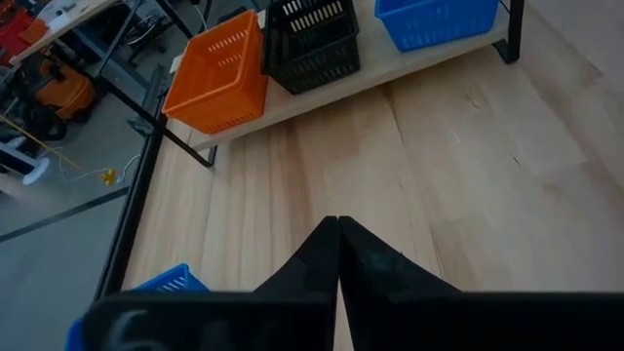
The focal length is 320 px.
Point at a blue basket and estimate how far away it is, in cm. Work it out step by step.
Location: (425, 23)
Edges: (385, 26), (492, 26)
Apparent size = 492 − 385 = 107 px
Physical size ≈ 10.3 cm
Depth = focal length × physical size / apparent size = 320 × 10.3 / 107 = 30.8 cm
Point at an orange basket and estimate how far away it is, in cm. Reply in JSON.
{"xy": [215, 97], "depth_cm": 36.2}
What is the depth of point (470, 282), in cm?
24.5
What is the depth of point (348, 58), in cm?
33.8
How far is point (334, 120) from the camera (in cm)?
40.0
